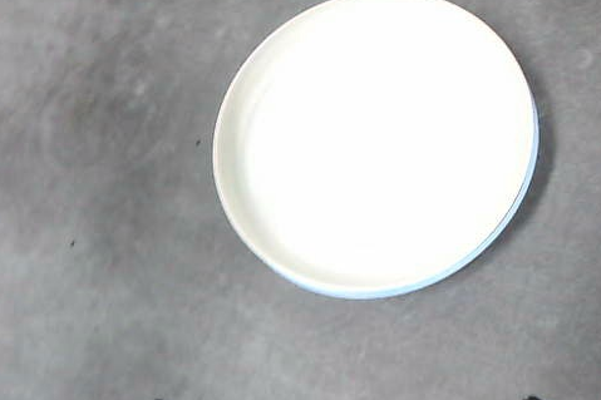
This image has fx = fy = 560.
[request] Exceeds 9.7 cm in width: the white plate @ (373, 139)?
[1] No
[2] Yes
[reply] [2] Yes
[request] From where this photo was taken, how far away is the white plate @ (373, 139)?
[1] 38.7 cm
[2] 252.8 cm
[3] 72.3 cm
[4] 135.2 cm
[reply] [1] 38.7 cm
